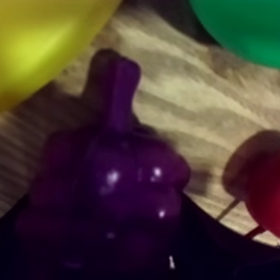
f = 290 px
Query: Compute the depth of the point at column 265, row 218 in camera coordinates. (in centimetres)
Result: 13.1cm
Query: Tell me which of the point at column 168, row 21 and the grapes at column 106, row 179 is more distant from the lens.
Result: the point at column 168, row 21
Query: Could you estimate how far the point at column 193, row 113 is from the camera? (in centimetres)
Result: 13.7cm
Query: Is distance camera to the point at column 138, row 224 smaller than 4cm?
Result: no
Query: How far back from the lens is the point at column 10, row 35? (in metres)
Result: 0.073m
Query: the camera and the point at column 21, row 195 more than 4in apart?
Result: yes
